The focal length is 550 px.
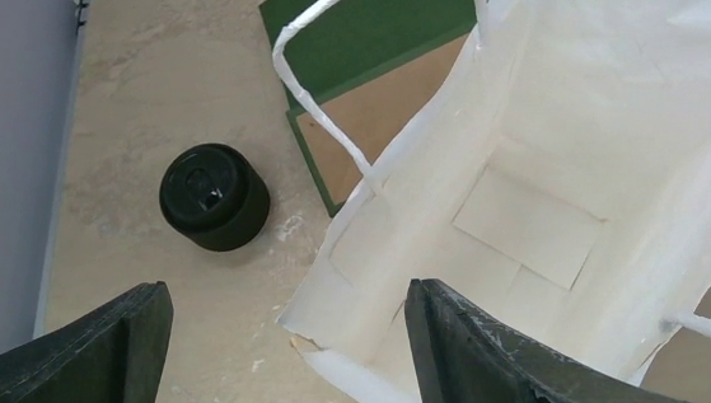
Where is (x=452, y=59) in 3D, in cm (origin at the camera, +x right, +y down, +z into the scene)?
(8.3, -12.4, 48.0)

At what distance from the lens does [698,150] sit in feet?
1.02

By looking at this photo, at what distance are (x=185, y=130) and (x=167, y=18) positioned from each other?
0.16 m

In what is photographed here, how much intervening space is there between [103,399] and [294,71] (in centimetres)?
48.7

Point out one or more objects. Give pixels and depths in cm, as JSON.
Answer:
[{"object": "black-lidded takeout cup", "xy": [213, 197], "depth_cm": 46.4}]

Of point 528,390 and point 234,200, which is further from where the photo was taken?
point 234,200

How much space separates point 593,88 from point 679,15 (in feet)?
0.25

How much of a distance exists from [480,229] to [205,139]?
0.954ft

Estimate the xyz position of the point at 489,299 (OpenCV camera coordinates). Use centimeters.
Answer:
(11.0, 8.2, 46.4)

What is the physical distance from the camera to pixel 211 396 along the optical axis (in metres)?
0.47

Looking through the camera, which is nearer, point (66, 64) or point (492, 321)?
point (492, 321)

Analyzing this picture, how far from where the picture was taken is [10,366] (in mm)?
81

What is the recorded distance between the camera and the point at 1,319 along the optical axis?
1.651 ft

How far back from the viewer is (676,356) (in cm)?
43.1

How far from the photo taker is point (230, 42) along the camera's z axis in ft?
1.99

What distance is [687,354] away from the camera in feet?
1.41

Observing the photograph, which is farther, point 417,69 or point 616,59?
point 417,69

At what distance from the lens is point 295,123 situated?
20.00 inches
